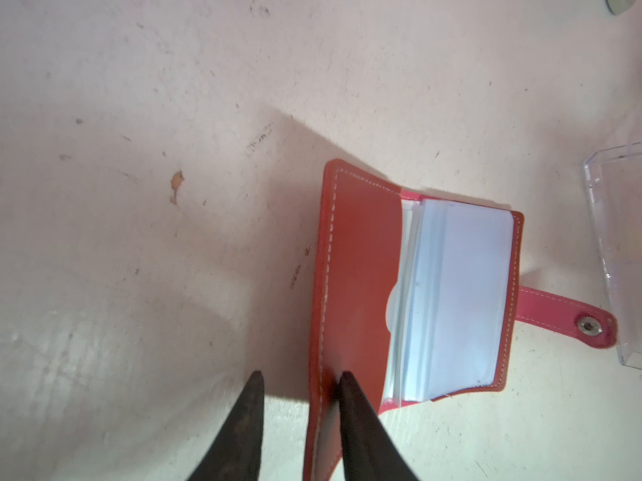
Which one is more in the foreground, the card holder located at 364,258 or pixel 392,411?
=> Measured from the camera, the closer of the card holder located at 364,258 and pixel 392,411 is the card holder located at 364,258.
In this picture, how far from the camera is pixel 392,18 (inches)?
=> The distance from the camera to pixel 392,18 comes out to 4.9in.
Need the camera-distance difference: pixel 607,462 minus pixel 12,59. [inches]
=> The range offset of pixel 607,462 beyond pixel 12,59 is 8.5in.
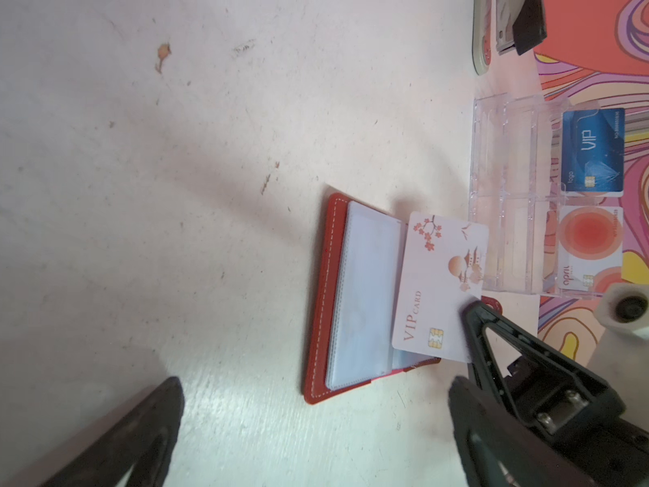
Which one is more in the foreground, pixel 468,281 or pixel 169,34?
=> Measured from the camera, the closer of pixel 468,281 and pixel 169,34 is pixel 169,34.
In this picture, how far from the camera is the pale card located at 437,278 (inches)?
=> The distance from the camera to the pale card located at 437,278 comes out to 7.2in.
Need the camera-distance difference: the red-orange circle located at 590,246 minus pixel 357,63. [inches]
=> The range offset of the red-orange circle located at 590,246 beyond pixel 357,63 is 5.2in.
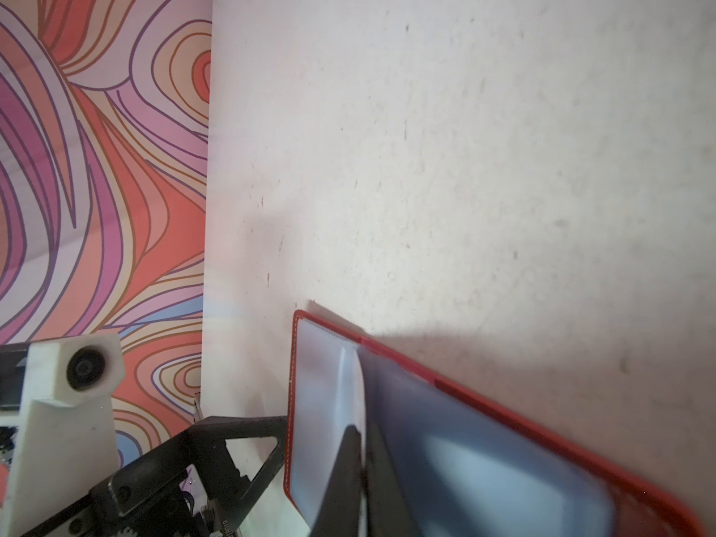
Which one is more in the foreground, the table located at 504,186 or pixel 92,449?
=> Measured from the camera, the closer of the table located at 504,186 and pixel 92,449 is the table located at 504,186.
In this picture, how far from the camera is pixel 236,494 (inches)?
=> The distance from the camera to pixel 236,494 comes out to 7.6in.
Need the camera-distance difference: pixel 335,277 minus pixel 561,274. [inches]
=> The range offset of pixel 335,277 beyond pixel 561,274 is 3.3in.
